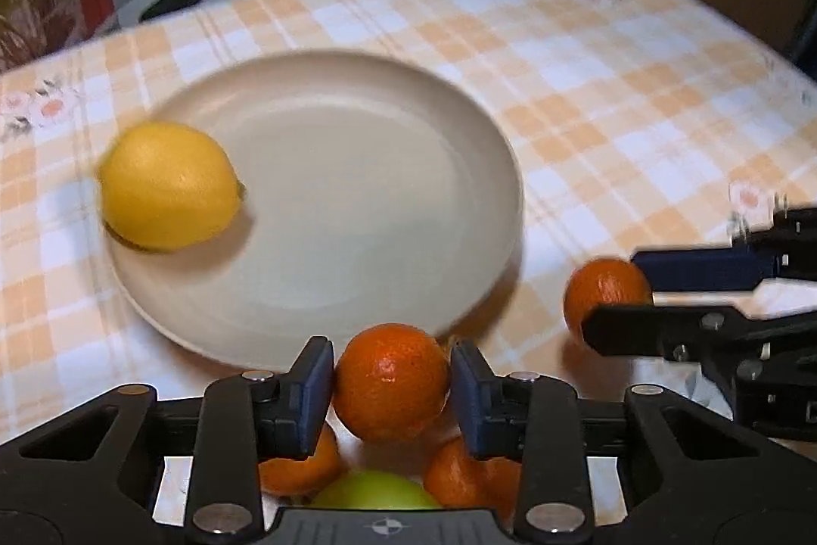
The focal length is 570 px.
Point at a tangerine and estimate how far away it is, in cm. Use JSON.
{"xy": [390, 375], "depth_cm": 14.4}
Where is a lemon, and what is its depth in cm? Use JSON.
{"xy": [172, 191], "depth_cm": 22.3}
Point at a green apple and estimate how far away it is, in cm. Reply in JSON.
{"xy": [365, 488], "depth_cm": 15.7}
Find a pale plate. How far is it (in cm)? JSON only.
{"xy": [382, 188], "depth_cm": 28.2}
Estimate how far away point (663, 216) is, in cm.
28.1
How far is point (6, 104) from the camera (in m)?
0.33
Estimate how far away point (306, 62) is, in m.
0.32
